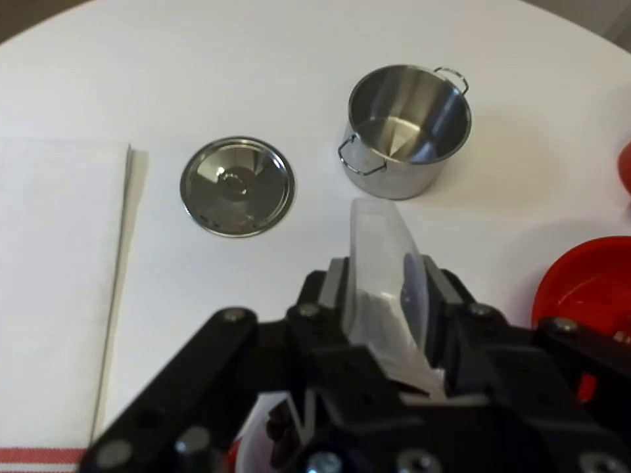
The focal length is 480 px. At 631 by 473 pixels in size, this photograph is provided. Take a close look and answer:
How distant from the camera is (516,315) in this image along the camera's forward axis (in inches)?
15.35

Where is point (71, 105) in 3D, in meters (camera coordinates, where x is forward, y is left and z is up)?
(0.424, 0.221, 0.119)

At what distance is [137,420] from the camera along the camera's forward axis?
0.086m

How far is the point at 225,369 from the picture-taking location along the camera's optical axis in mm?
104

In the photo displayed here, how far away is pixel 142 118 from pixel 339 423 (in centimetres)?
40.5

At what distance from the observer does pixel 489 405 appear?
9.5 cm

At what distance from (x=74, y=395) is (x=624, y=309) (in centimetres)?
42.2

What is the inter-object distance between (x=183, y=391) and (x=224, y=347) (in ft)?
0.057

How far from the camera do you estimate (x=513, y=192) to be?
43.2 centimetres

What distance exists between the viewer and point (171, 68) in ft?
1.468

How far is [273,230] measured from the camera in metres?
0.399

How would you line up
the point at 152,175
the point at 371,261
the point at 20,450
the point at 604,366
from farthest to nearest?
1. the point at 152,175
2. the point at 20,450
3. the point at 371,261
4. the point at 604,366

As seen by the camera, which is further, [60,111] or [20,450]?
[60,111]

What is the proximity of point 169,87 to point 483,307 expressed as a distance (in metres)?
0.392

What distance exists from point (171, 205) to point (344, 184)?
14.8 centimetres

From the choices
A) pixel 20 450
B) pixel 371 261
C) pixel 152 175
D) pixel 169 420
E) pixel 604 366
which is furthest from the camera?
pixel 152 175

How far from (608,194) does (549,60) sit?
0.149 metres

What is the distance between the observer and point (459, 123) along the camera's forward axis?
38.2cm

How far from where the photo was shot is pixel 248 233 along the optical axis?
0.394 metres

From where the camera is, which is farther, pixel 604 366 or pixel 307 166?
pixel 307 166

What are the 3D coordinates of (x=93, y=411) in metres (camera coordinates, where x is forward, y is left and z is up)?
(0.334, 0.158, -0.125)

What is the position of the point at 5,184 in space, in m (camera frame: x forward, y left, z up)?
(0.392, 0.262, 0.044)

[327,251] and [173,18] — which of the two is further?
[173,18]
